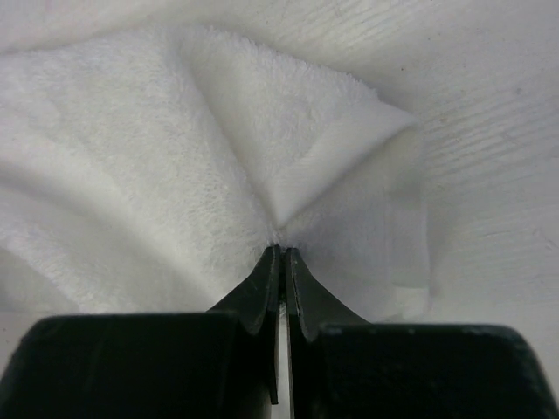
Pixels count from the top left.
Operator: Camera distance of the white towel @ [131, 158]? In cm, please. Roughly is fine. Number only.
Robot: 17
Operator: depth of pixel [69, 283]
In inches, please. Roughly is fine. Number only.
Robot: 8
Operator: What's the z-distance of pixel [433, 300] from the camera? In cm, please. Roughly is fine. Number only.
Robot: 18
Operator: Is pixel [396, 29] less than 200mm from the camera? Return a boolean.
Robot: true
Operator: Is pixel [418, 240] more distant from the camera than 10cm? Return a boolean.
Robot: true
